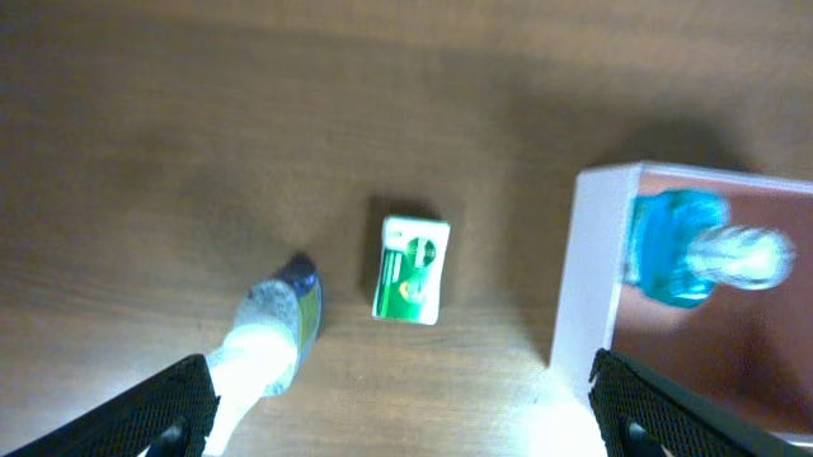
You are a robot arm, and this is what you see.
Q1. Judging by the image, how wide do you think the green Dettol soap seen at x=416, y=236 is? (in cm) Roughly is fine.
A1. about 5cm

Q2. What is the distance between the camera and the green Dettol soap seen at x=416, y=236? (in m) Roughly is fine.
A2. about 0.35m

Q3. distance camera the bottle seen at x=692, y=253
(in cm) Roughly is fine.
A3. about 24cm

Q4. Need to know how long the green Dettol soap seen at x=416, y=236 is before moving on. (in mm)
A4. about 89mm

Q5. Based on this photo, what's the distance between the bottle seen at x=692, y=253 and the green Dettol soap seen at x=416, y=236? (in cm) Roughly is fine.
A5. about 20cm

